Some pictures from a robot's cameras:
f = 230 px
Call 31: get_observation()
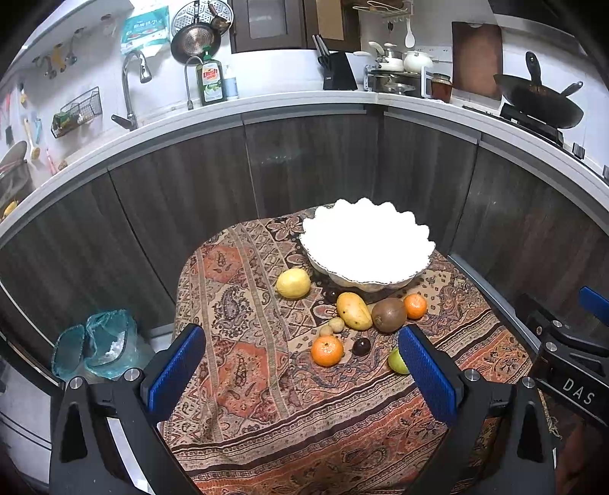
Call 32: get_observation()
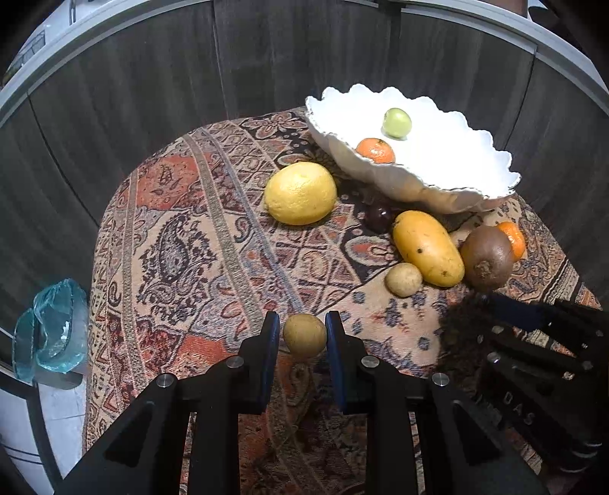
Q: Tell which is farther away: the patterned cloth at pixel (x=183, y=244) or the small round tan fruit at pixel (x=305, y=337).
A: The patterned cloth.
